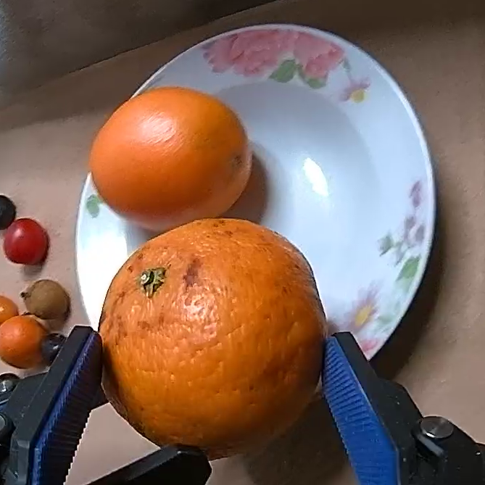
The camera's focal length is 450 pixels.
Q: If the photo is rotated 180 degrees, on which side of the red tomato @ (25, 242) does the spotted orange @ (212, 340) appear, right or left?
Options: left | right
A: left
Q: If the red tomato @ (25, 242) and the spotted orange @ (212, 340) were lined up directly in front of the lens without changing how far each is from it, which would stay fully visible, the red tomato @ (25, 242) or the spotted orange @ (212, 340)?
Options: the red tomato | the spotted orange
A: the spotted orange
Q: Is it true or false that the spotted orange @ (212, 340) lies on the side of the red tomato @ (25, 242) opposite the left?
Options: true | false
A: true
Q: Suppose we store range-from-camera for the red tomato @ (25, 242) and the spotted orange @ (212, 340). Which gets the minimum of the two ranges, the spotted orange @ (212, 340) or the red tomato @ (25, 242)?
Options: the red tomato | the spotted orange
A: the spotted orange
